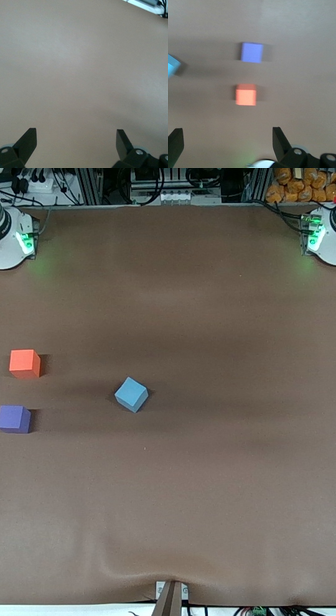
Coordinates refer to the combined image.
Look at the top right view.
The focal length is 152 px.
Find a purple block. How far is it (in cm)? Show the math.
Location: (251, 52)
Endpoints: (241, 51), (262, 53)
Apparent span = √((262 - 241)² + (53 - 51)²) = 21 px
Actual span ≈ 6.7 cm
Depth = focal length · actual span / apparent span = 152 · 6.7 / 21 = 48.5 cm
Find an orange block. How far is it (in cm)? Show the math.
Location: (245, 94)
Endpoints: (246, 83), (246, 105)
Apparent span = 105 - 83 = 22 px
Actual span ≈ 8.1 cm
Depth = focal length · actual span / apparent span = 152 · 8.1 / 22 = 56.0 cm
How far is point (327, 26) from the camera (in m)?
0.500
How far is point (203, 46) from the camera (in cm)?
55.0
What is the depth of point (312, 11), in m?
0.488
